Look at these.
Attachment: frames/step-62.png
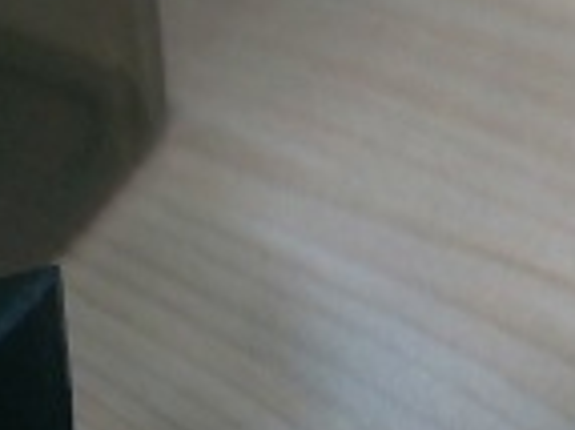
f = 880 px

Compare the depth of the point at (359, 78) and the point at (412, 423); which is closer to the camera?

The point at (412, 423)

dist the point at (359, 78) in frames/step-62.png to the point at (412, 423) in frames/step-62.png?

3.5 inches

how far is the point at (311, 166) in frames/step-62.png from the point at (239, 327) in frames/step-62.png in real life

1.7 inches

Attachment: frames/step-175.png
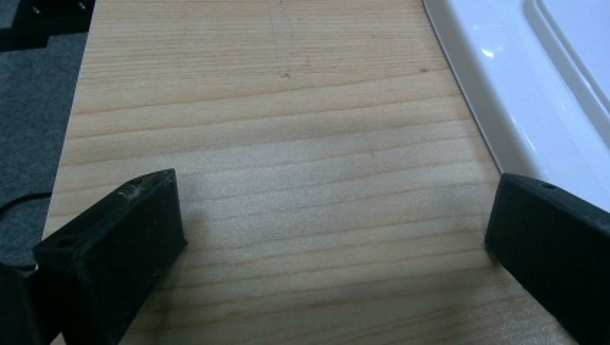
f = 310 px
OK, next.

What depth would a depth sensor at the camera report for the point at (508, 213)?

3.0 inches

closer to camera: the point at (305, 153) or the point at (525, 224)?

The point at (525, 224)

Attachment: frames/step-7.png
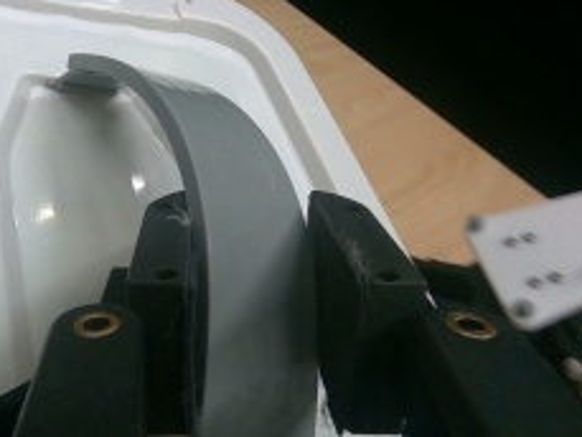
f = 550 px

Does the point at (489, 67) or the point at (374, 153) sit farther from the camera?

The point at (489, 67)

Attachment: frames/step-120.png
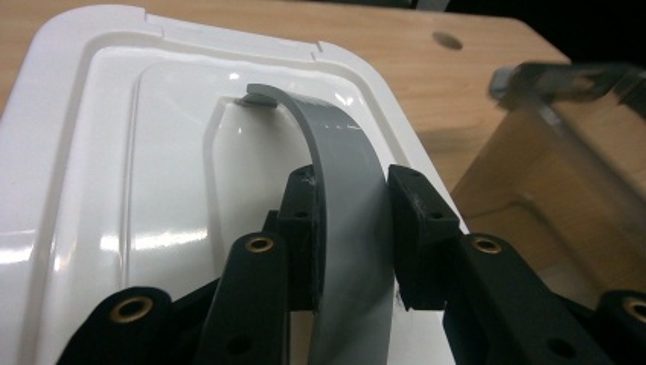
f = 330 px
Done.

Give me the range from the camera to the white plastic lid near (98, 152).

5.2 inches

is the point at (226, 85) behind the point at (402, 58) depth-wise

No

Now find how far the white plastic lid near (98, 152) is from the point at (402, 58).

15.0 inches

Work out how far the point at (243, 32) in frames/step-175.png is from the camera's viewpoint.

5.2 inches

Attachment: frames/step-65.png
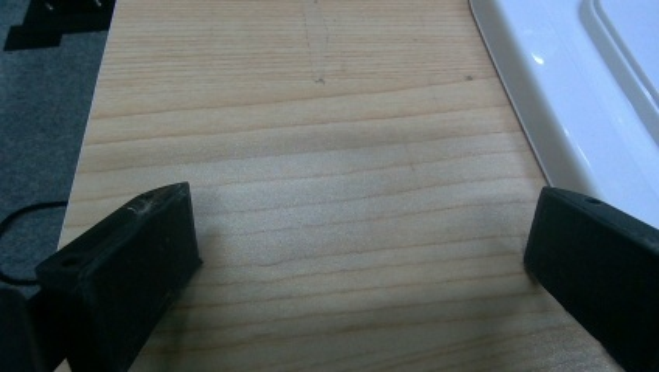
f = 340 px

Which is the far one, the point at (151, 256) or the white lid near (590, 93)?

The white lid near (590, 93)

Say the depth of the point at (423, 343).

3.4 inches

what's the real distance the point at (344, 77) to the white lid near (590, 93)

3.3 inches

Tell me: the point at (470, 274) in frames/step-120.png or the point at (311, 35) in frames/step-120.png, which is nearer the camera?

The point at (470, 274) in frames/step-120.png

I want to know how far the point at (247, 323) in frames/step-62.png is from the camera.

6.5 inches

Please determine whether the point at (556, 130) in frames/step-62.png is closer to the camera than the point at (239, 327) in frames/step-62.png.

No

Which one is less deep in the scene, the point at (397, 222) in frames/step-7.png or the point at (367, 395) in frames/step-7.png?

The point at (367, 395) in frames/step-7.png

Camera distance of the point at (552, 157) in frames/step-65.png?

4.3 inches

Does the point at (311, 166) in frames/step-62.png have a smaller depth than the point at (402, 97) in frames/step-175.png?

No

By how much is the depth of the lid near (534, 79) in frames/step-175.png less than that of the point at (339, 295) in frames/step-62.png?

2.1 inches

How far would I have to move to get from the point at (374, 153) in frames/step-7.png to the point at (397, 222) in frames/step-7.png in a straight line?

3.5 inches

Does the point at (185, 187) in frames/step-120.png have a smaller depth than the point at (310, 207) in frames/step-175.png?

No

